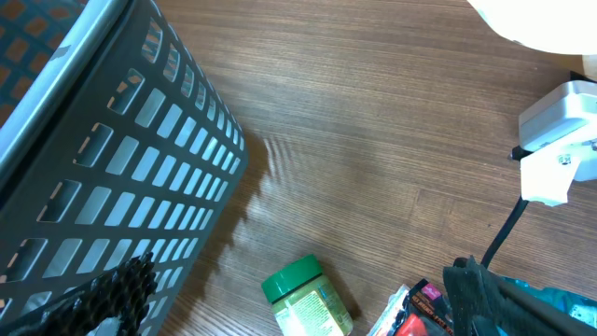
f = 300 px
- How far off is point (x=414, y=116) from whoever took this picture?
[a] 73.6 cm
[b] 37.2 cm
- b
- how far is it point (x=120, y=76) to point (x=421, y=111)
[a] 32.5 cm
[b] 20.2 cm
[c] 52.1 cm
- a
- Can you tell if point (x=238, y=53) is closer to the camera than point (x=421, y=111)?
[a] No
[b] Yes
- a
